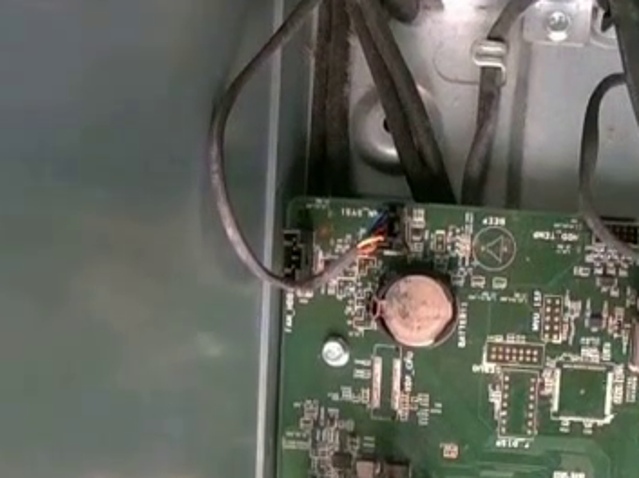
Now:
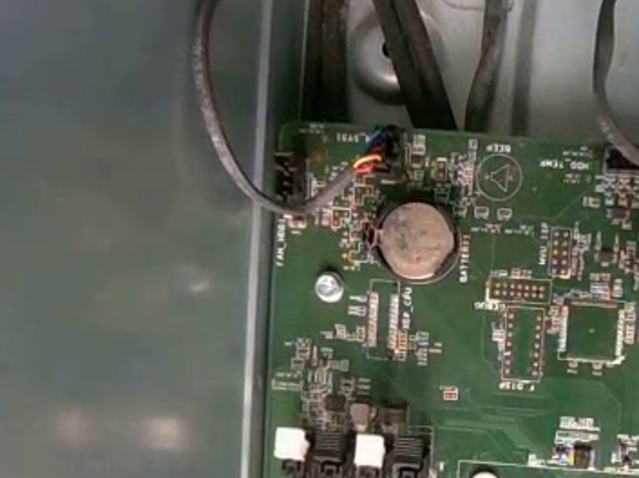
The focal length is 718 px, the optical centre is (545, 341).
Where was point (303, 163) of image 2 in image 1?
[310, 237]
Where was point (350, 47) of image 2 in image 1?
[352, 121]
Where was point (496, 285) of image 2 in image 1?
[493, 349]
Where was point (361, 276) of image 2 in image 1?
[365, 341]
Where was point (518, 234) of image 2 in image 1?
[513, 301]
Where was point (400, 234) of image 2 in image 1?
[402, 304]
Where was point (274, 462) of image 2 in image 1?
out of view
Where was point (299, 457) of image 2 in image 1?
out of view
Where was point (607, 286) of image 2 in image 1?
[596, 350]
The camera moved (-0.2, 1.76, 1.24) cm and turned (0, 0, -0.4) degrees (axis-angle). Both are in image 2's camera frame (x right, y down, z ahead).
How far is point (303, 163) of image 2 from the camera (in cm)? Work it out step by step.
Same point in image 1: (310, 237)
Lens distortion: small
Without the rotation = (310, 237) rotated by (0, 0, 0.4) degrees = (311, 235)
Shift in y = 235 − 163 = 72 px
Pixels from centre = 235 − 341 = -106 px
Depth = (focal length × move down − pixels from centre × move ahead) / shift = (718 × 1.76 − (-106) × 1.24) / 72 = (1263.68 − (-131.44)) / 72 = 1395.12 / 72 = 19.4 cm
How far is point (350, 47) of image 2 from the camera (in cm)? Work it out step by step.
Same point in image 1: (352, 121)
Lens distortion: small
Without the rotation = (352, 121) rotated by (0, 0, 0.4) degrees = (354, 120)
Shift in y = 120 − 47 = 73 px
Pixels from centre = 120 − 341 = -221 px
Depth = (focal length × move down − pixels from centre × move ahead) / shift = (718 × 1.76 − (-221) × 1.24) / 73 = (1263.68 − (-274.04)) / 73 = 1537.72 / 73 = 21.1 cm
